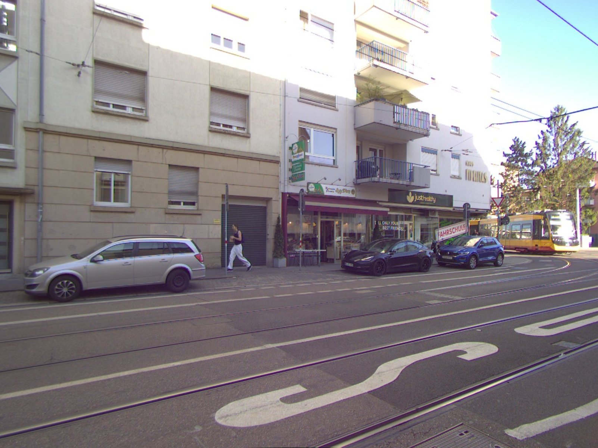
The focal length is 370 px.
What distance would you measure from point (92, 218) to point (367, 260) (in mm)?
10052

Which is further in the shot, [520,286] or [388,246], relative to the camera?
[388,246]

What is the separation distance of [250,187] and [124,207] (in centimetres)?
509

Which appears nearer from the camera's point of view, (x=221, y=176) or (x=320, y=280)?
(x=320, y=280)

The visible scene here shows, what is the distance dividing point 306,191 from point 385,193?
5408 millimetres

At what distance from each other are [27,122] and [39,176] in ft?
5.34

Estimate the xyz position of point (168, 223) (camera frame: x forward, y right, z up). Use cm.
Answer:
(1389, -494, 3)

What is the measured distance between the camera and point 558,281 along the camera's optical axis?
1135 centimetres

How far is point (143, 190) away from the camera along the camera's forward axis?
528 inches

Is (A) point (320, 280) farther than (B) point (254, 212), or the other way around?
(B) point (254, 212)

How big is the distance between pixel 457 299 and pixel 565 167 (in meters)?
58.3

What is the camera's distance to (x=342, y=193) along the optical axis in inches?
738

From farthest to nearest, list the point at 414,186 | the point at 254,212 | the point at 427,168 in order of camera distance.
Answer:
1. the point at 414,186
2. the point at 427,168
3. the point at 254,212

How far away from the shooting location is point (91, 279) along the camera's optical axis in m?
9.04

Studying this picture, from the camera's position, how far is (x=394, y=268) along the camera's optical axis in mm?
16012

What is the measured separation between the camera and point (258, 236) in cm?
1648

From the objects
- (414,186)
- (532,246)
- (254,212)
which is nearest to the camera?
(254,212)

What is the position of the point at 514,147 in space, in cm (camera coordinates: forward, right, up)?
(5862, 3399, 1169)

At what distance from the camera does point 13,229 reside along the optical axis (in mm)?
11253

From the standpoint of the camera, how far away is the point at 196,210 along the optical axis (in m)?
14.5

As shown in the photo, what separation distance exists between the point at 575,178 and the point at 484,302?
58014 mm

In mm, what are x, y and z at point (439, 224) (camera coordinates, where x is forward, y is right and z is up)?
(25857, 9850, -49)

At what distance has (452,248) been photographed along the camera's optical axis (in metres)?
18.0
